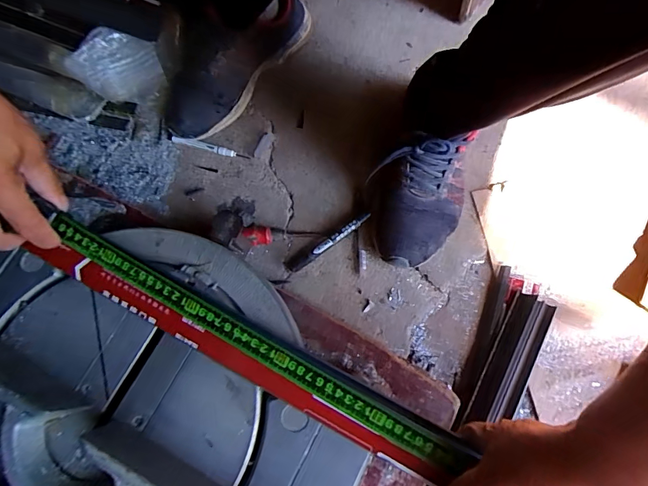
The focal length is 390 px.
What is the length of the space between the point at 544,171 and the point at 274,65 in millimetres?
437

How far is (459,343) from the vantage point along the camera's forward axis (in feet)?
1.62

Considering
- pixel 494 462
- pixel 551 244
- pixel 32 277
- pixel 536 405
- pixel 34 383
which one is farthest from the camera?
pixel 551 244

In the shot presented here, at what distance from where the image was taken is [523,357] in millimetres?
457

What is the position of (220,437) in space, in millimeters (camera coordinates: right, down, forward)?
(-97, 183, 371)

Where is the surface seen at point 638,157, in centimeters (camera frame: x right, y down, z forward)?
(45.9, -12.6, 57.0)

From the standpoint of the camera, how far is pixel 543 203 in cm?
54.7

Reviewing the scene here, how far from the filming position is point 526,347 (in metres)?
0.46

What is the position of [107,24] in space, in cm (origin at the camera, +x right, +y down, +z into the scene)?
(-30.4, -30.6, 55.2)

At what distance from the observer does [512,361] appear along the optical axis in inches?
17.98

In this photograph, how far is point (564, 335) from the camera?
0.49m

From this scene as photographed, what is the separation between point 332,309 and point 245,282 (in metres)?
0.13

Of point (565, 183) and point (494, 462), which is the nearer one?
point (494, 462)

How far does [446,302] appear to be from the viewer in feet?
1.67

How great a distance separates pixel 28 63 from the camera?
1.948 feet

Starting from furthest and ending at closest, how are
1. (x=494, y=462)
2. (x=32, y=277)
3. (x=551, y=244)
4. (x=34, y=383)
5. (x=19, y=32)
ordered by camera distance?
(x=19, y=32) → (x=551, y=244) → (x=32, y=277) → (x=34, y=383) → (x=494, y=462)

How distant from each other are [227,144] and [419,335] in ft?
1.27

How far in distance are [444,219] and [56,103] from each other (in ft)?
1.93

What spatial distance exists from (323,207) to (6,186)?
35.0 cm

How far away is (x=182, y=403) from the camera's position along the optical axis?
37.8 cm

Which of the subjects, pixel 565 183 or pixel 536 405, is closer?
pixel 536 405

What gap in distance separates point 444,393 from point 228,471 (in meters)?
0.24
